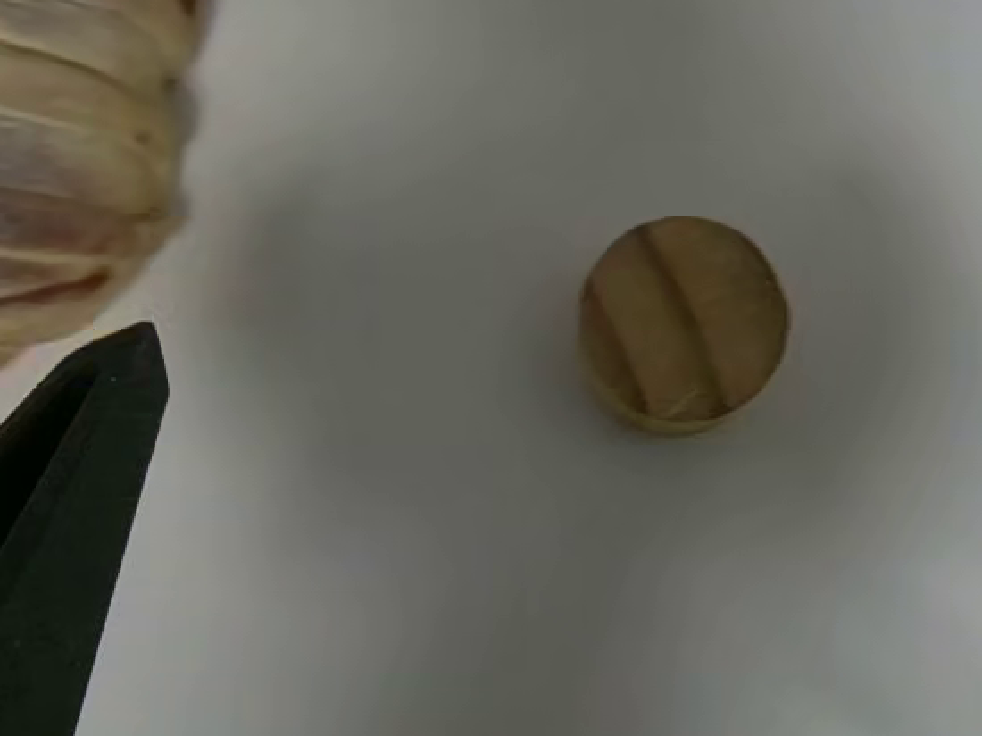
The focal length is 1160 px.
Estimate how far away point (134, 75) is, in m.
0.18
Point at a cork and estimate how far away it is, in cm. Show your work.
Pixel: (679, 297)
Endpoints: (591, 385), (766, 262)
Size in the image = sqrt((766 - 591)^2 + (385 - 262)^2) = 214 px
True size: about 3.3 cm
Depth = focal length * true size / size in the image = 1160 * 3.3 / 214 = 17.9 cm
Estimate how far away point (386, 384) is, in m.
0.20
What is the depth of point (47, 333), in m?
0.18
